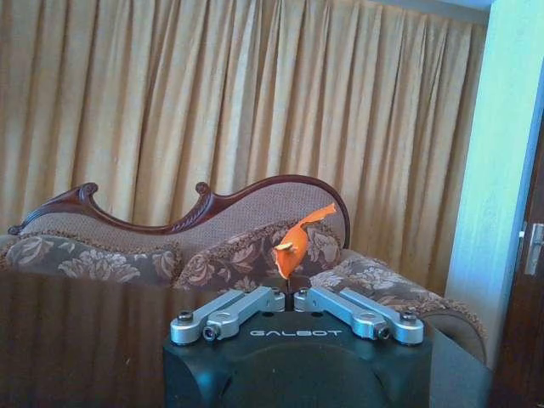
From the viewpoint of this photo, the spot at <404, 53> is 7.7 feet away.
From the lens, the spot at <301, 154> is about 7.7 feet away.
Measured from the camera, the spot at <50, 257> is 4.5 feet away.
